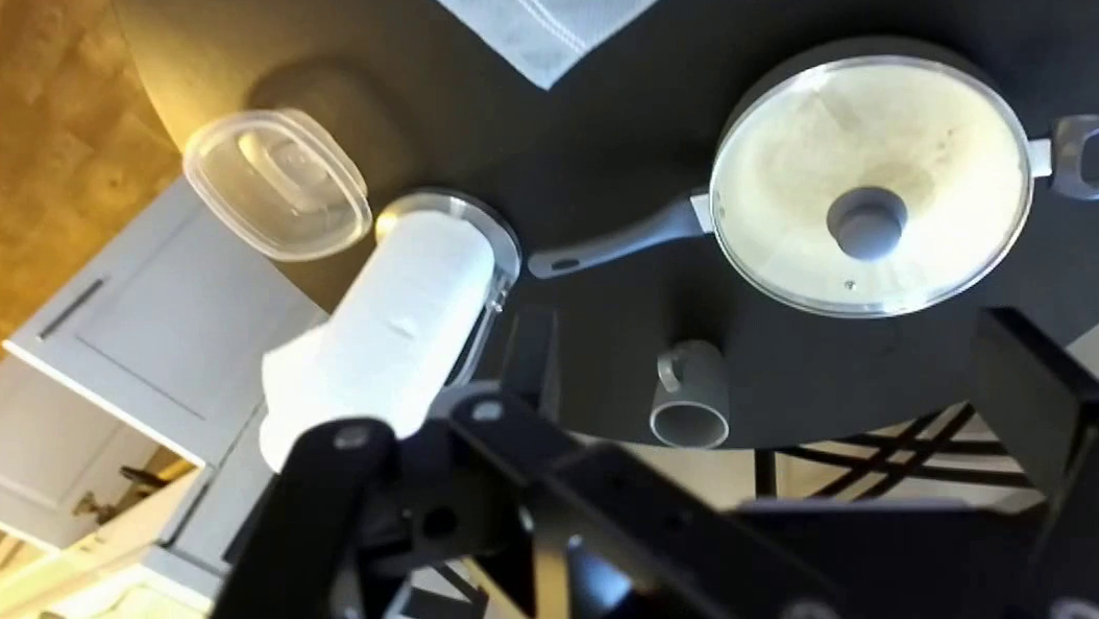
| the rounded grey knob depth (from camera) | 61.6 centimetres |
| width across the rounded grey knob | 5.9 centimetres |
